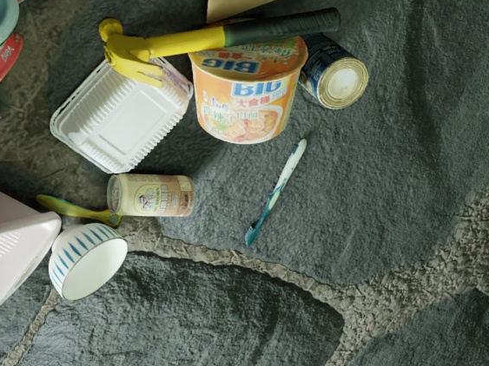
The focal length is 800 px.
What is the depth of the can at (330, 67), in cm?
107.1
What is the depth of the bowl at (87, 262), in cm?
111.5
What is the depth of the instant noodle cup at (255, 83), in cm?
103.3
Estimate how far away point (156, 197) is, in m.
1.090
